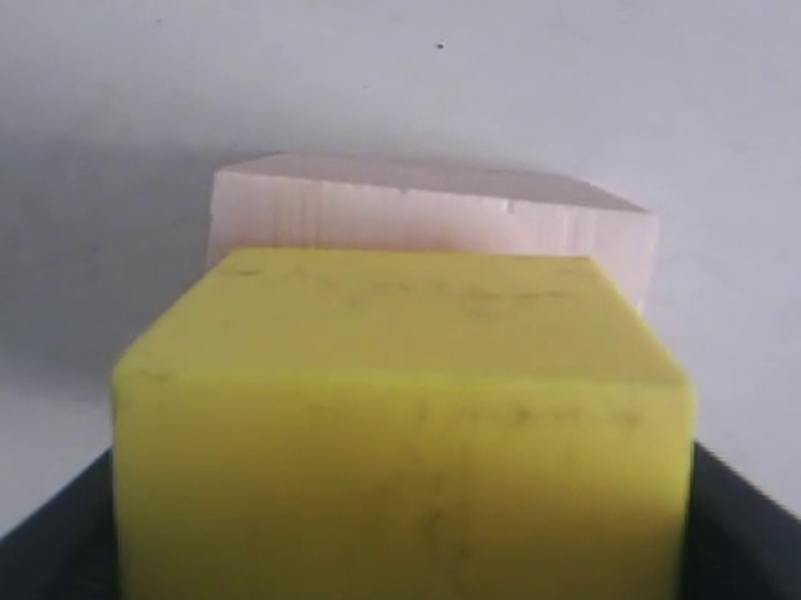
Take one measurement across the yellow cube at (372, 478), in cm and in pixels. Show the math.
True size ≈ 5.7 cm
Edges: (117, 478), (689, 478)
Size in the image = 689 - 117 = 572 px
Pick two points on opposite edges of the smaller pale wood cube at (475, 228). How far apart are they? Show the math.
True size ≈ 8.0 cm
Edges: (213, 201), (654, 247)
Size in the image = √((654 - 213)² + (247 - 201)²) = 443 px
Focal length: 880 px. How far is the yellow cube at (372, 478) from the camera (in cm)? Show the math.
Distance from the camera = focal length × true size / size in the image = 880 × 5.7 / 572 = 8.8 cm
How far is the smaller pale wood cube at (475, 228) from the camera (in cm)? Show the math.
Distance from the camera = focal length × true size / size in the image = 880 × 8.0 / 443 = 15.9 cm
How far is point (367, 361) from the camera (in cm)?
8.9
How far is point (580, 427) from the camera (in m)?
0.086
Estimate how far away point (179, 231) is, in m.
0.248
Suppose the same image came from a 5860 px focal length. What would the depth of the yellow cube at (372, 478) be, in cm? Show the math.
Distance from the camera = focal length × true size / size in the image = 5860 × 5.7 / 572 = 58.4 cm
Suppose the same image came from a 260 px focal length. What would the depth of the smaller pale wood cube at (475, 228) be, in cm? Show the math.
Distance from the camera = focal length × true size / size in the image = 260 × 8.0 / 443 = 4.7 cm
